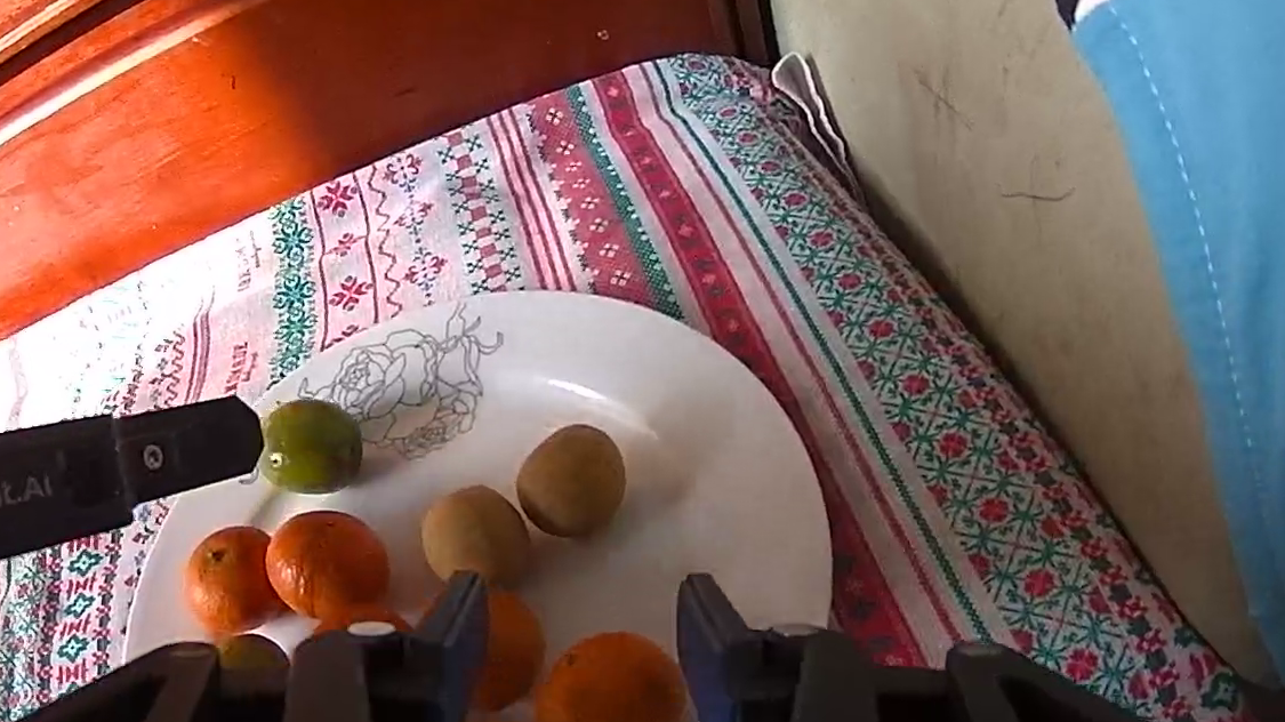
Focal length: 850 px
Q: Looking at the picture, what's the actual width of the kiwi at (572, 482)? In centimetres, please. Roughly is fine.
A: About 3 cm
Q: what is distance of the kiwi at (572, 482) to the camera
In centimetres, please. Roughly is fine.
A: About 21 cm
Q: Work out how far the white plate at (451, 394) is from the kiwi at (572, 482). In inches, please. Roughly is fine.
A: About 3 in
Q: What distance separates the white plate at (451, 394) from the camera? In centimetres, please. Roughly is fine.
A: About 27 cm
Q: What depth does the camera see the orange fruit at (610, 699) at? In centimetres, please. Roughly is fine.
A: About 17 cm
